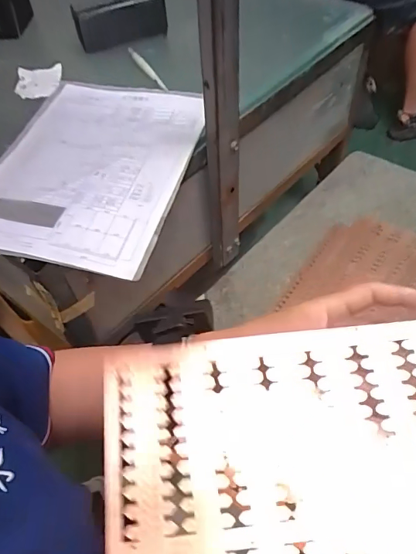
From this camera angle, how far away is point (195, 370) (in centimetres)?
28.8

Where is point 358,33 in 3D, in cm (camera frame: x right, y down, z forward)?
(22.0, -34.3, 71.2)

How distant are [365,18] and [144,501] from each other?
2.422 feet

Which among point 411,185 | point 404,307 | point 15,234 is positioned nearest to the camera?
point 404,307

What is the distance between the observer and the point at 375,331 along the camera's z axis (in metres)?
0.31

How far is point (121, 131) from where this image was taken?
1.821ft

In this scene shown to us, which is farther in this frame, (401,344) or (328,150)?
(328,150)

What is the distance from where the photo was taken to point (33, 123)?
0.57 metres

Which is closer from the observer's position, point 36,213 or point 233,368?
point 233,368

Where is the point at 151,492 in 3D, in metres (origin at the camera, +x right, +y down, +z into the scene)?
(-0.034, 0.129, 0.239)

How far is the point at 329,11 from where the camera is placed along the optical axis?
71.0 centimetres

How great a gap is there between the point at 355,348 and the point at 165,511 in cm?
16.7

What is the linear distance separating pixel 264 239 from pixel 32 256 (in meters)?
0.42

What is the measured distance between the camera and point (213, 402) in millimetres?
276

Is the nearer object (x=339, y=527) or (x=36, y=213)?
(x=339, y=527)

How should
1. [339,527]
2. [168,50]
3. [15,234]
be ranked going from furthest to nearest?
1. [168,50]
2. [15,234]
3. [339,527]

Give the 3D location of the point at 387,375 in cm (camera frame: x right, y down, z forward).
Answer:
(12.1, 6.9, 28.8)

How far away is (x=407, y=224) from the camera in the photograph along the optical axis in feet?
2.48

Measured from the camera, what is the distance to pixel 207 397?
278mm

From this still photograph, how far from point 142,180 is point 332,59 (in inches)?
14.80

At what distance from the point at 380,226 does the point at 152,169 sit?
437 millimetres

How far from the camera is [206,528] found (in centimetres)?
22.6
